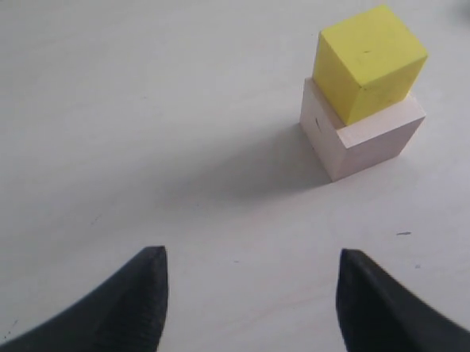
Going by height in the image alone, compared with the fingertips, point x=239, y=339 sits lower.
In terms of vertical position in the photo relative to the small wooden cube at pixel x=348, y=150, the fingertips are further down.
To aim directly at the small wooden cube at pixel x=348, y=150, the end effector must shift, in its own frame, down.
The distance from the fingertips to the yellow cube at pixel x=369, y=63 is 223 mm.
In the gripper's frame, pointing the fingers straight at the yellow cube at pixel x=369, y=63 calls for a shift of 85 mm to the right and 46 mm up.
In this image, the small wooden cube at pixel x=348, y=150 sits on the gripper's right.
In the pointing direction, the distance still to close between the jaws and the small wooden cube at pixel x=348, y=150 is 221 mm.
